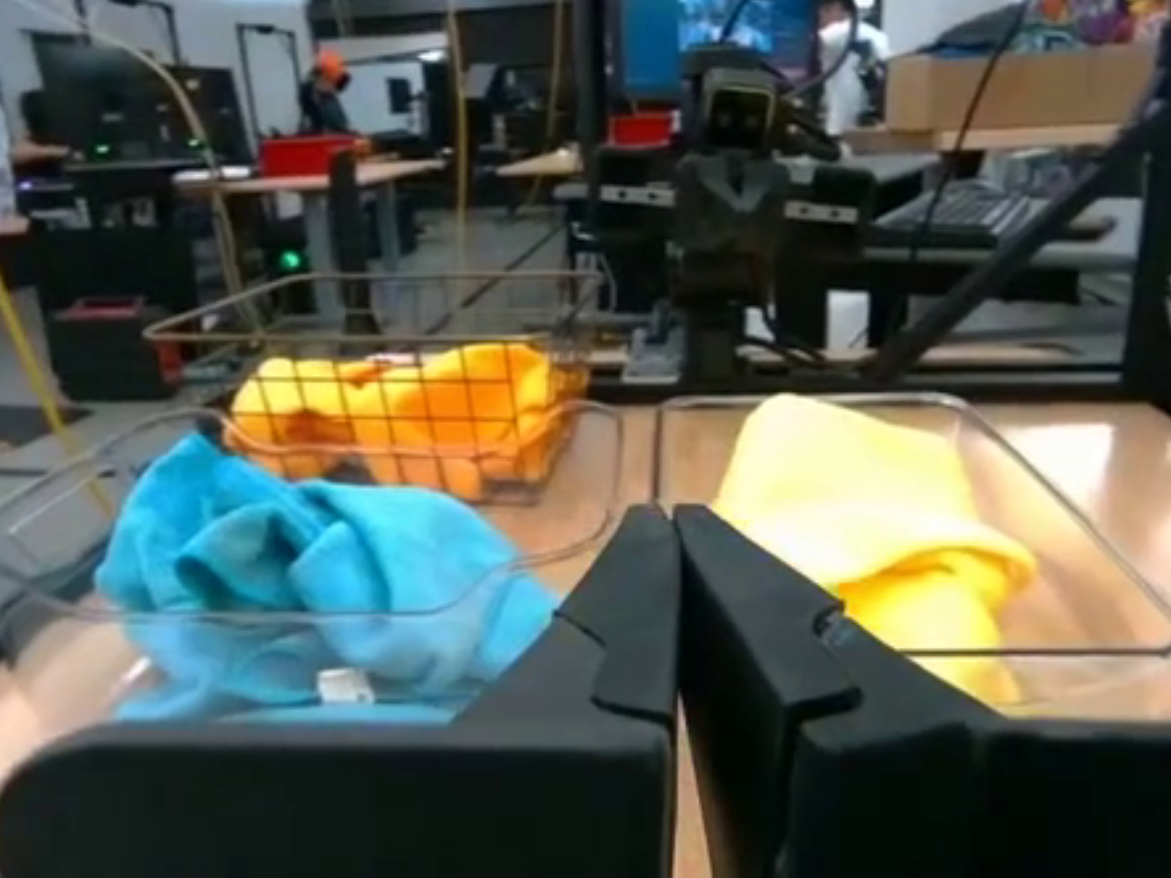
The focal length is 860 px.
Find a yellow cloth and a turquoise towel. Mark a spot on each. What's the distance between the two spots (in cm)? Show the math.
Yellow cloth: at (845, 494), depth ≈ 38.3 cm
Turquoise towel: at (243, 549), depth ≈ 35.6 cm
Difference across the image ≈ 26.0 cm
Depth difference = 38.3 - 35.6 = 2.7 cm
Distance = √(difference across the image² + depth difference²) = √(26.0² + 2.7²) = 26.1 cm
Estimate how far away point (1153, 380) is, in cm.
70.3
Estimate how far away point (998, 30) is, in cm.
236.3
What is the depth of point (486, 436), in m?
0.59
